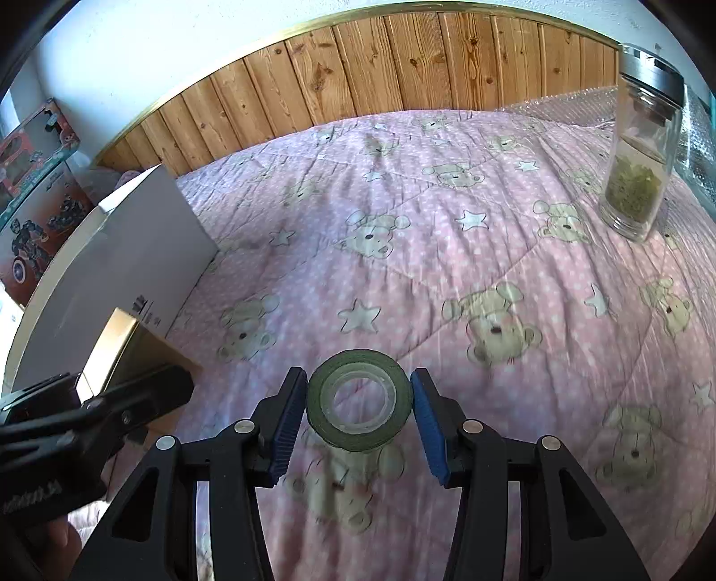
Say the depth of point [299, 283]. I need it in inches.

8.4

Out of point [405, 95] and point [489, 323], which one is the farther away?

point [405, 95]

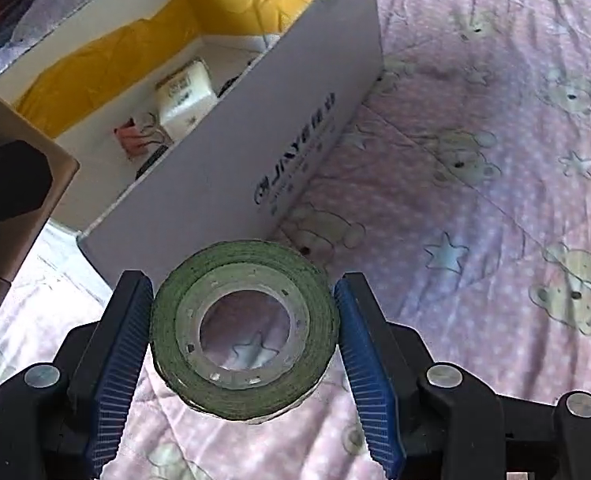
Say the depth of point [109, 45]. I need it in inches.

15.7

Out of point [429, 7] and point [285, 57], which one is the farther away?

point [429, 7]

